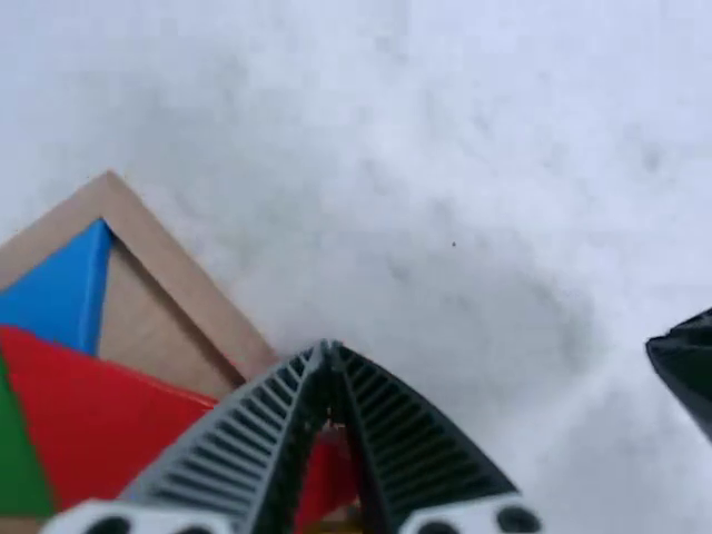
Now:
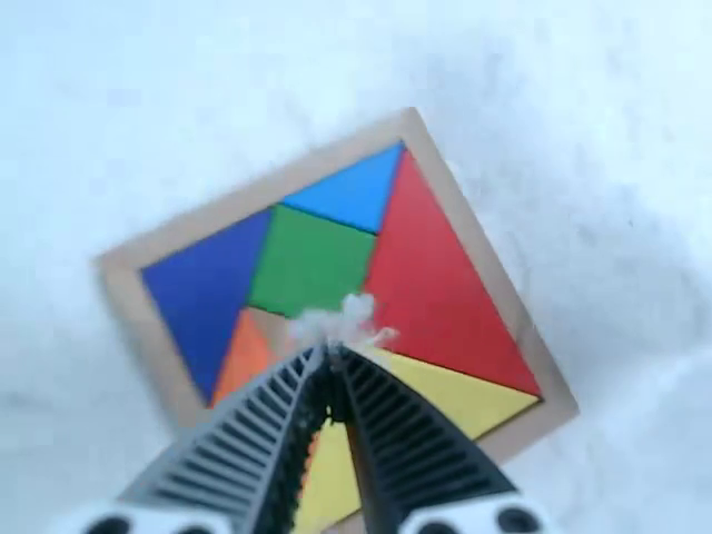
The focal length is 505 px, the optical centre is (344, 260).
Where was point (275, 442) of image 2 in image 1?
on the gripper
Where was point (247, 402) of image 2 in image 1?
on the gripper
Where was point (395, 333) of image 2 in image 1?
hidden
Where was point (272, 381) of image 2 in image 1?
on the gripper
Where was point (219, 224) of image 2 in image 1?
out of view
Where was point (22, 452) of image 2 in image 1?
out of view
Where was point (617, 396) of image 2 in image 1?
hidden
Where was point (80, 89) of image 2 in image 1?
out of view
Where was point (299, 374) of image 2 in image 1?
on the gripper
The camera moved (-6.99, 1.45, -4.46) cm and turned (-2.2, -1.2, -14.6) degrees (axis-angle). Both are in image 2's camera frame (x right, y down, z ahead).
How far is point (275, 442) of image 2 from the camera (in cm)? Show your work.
In image 1: it moves with the camera, so can't triangulate
Estimated depth ~ 9.8 cm
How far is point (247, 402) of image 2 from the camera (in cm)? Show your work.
In image 1: it moves with the camera, so can't triangulate
Estimated depth ~ 10.6 cm
